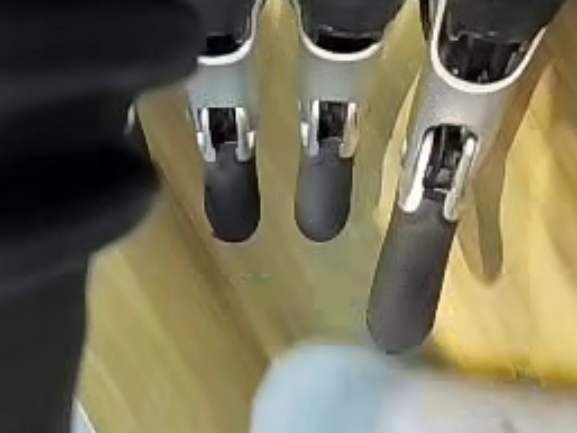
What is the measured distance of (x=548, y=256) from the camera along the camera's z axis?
0.16 m

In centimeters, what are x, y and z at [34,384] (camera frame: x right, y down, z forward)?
(-2.1, 1.4, 5.6)

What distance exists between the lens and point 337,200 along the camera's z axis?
0.16 m

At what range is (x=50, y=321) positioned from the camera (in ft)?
0.18

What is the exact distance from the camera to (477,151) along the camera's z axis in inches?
4.82

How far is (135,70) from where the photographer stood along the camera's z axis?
0.174 ft

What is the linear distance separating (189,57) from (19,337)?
0.03 meters

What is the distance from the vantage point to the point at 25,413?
56 mm

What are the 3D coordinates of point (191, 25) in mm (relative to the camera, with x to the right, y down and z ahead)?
(-8, -16, 59)

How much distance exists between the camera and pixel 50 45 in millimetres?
45

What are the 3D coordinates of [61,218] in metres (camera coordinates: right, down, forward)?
(-0.017, 0.000, 0.051)

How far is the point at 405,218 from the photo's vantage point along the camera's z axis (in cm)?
13.4

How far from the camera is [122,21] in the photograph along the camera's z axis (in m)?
0.05
